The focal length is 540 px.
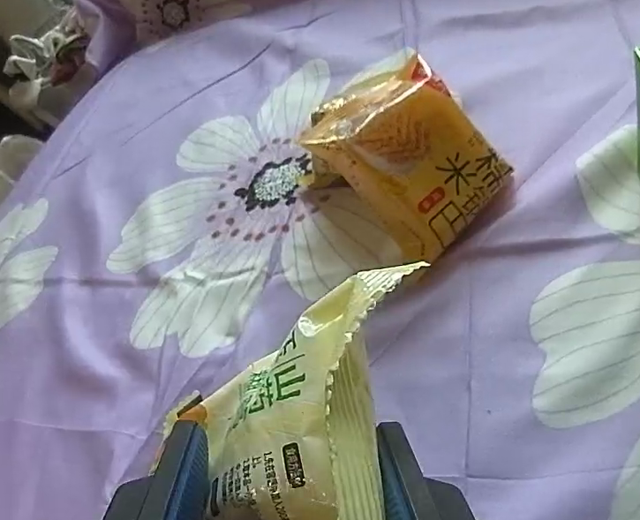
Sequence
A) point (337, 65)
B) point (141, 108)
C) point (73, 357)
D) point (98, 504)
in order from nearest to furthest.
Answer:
point (98, 504) < point (73, 357) < point (337, 65) < point (141, 108)

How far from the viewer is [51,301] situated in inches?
14.48

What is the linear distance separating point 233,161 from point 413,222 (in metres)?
0.18

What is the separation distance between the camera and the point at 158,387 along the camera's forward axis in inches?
10.92

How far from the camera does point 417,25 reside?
0.42m

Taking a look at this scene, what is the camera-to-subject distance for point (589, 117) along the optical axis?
0.934ft

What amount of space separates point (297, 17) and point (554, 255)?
39.2 centimetres

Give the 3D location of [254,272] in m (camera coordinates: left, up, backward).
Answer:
(0.037, -0.007, -0.307)

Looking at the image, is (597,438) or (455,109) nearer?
(597,438)

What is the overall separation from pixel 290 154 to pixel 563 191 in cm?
18.8

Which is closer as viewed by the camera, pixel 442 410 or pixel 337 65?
pixel 442 410

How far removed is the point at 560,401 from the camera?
0.632 ft

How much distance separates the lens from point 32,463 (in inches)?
10.75

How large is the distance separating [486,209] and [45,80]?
2.245 feet

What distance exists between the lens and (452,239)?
0.25 meters

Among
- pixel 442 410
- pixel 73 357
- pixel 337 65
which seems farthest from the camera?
pixel 337 65

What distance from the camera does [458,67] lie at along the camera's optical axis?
1.183ft

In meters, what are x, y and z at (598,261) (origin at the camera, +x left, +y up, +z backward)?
(-0.128, 0.001, -0.226)

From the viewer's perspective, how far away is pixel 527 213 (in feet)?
0.83

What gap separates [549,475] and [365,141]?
163 mm

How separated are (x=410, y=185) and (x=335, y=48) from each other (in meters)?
0.24

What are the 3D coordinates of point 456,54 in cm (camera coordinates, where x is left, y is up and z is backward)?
(-10.1, 15.1, -37.1)
